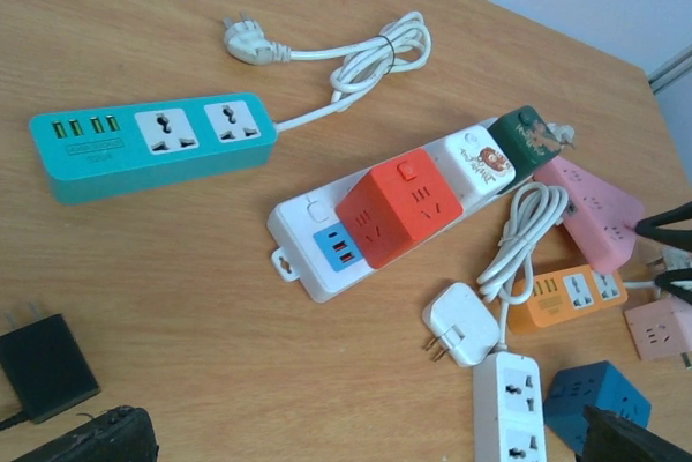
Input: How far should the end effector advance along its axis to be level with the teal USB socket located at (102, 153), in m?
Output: 0.218 meters
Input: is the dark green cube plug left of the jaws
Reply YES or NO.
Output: NO
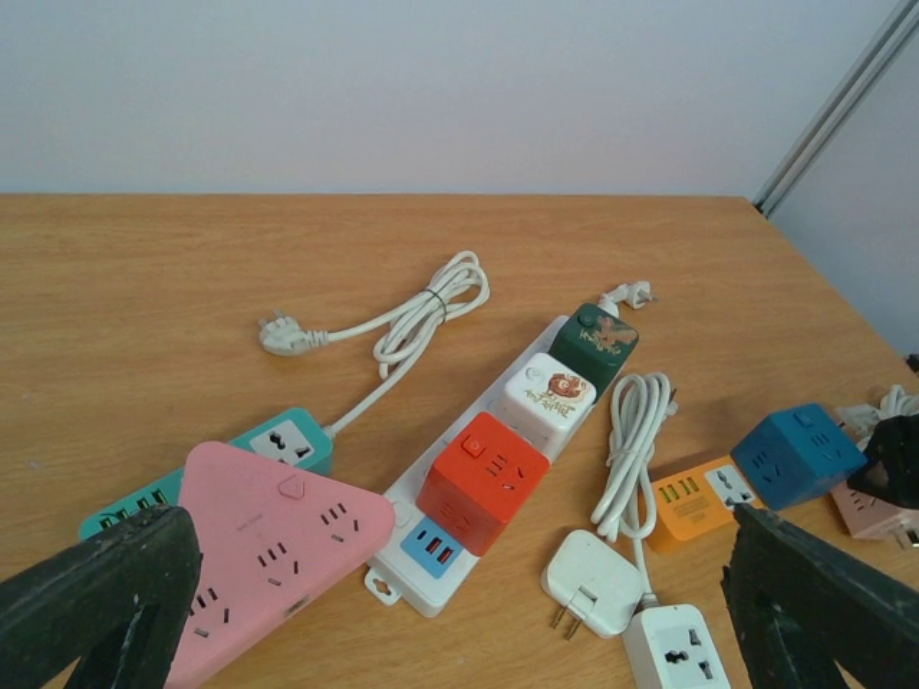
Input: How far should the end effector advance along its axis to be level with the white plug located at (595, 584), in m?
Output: 0.211 meters
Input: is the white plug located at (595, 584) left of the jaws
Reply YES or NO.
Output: NO
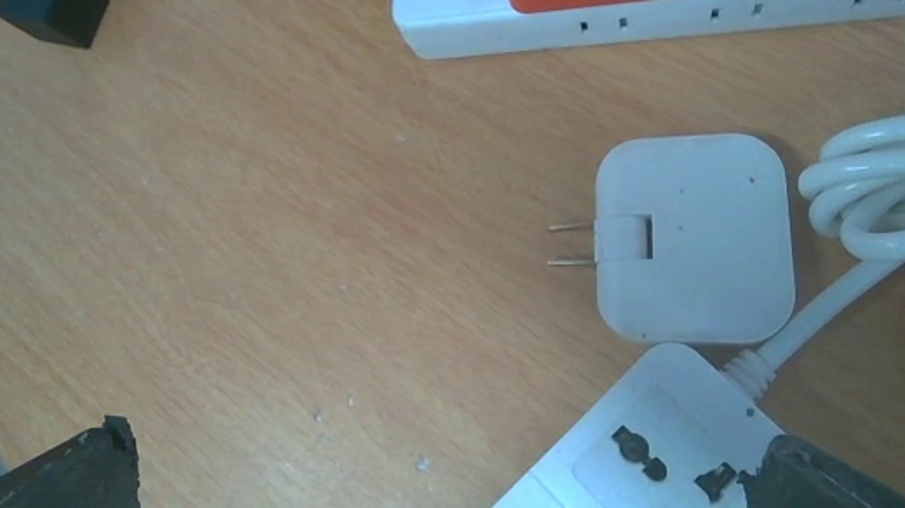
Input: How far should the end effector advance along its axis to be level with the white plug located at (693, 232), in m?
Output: 0.115 meters
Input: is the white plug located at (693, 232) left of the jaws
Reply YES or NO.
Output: NO
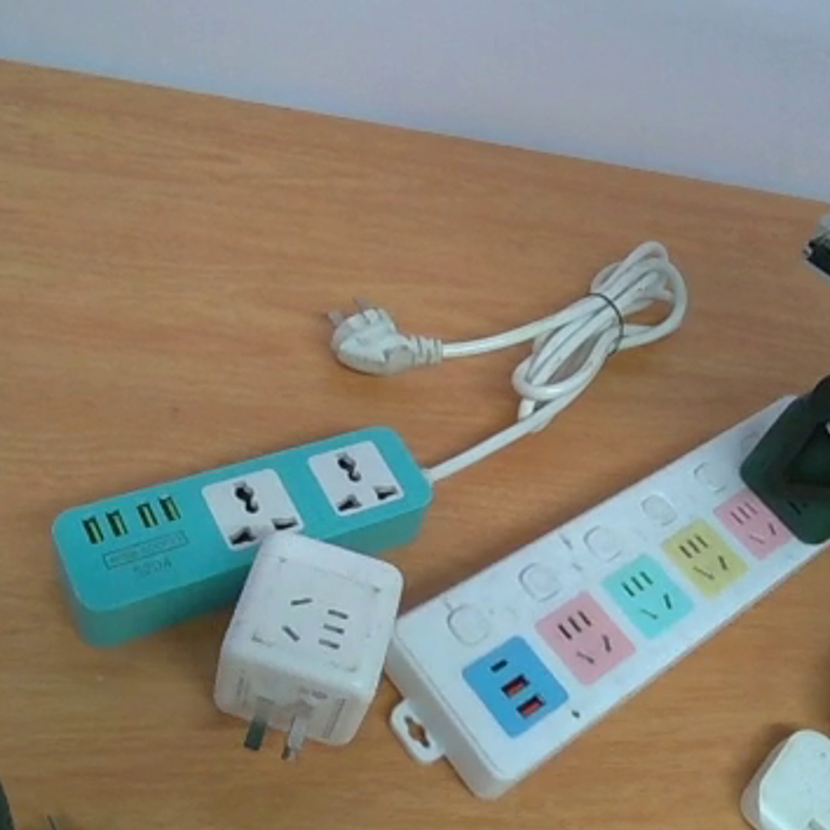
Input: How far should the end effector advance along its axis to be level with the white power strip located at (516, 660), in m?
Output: 0.240 meters
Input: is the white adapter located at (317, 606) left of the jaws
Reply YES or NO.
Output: YES
